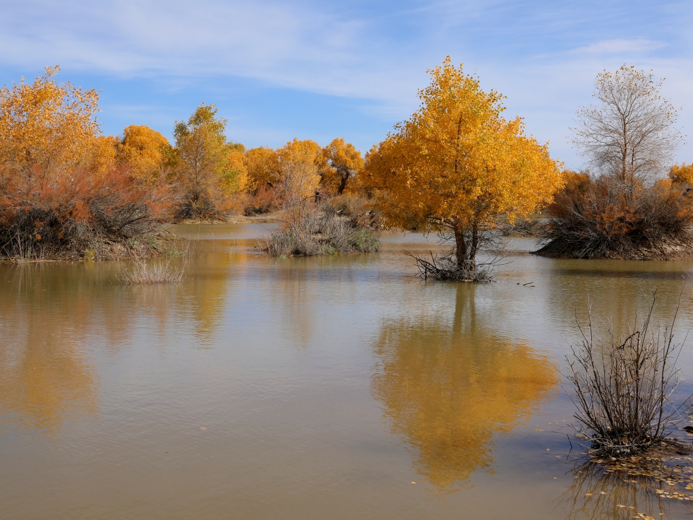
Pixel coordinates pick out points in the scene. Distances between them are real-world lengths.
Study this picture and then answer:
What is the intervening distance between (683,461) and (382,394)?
290 cm

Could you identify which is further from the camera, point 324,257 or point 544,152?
point 324,257

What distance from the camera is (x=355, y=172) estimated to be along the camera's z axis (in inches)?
2678

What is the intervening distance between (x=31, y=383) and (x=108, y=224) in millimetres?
15531

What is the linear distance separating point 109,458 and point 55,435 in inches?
30.3

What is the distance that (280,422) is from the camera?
5.95m

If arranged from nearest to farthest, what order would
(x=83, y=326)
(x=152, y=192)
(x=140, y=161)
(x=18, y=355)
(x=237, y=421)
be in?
(x=237, y=421) < (x=18, y=355) < (x=83, y=326) < (x=152, y=192) < (x=140, y=161)

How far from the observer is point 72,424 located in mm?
5781

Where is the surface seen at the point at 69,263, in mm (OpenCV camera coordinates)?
(-8747, 126, 20023)

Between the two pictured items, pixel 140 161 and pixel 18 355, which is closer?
pixel 18 355

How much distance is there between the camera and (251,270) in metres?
19.2

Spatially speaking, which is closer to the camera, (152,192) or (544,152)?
(544,152)

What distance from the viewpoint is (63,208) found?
20220 millimetres

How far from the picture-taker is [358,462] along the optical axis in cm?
507

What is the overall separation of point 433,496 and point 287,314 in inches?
287

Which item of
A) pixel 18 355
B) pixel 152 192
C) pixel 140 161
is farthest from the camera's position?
pixel 140 161

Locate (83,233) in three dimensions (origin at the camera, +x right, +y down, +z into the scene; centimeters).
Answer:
(-859, -87, 2070)

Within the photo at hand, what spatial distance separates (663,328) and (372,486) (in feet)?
25.4

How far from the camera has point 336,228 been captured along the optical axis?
2525cm

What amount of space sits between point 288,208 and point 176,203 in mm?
4365

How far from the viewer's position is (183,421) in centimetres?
592

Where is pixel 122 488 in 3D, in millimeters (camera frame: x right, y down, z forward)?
(-1607, 1639, 4544)

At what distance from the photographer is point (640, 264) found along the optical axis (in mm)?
22656
